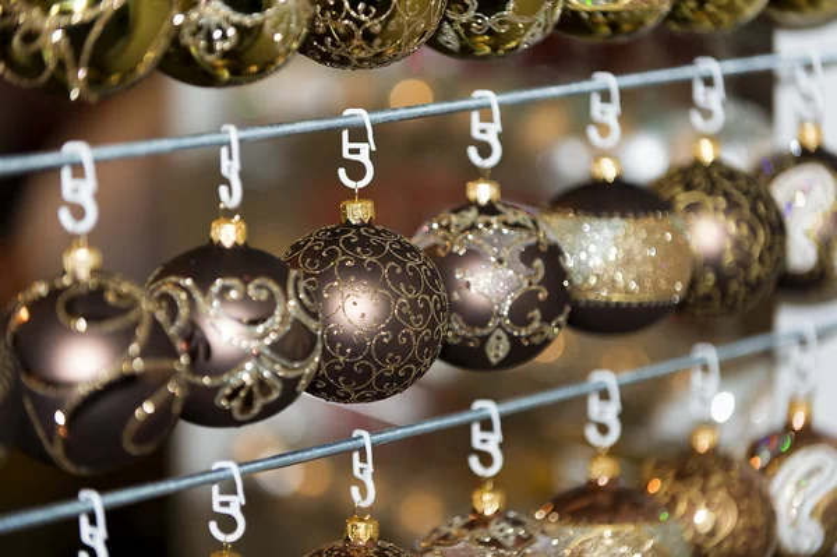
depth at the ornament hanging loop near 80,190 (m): 0.844
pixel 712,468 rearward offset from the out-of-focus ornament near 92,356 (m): 0.318
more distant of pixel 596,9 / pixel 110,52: pixel 596,9
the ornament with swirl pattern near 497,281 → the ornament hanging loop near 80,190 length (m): 0.248
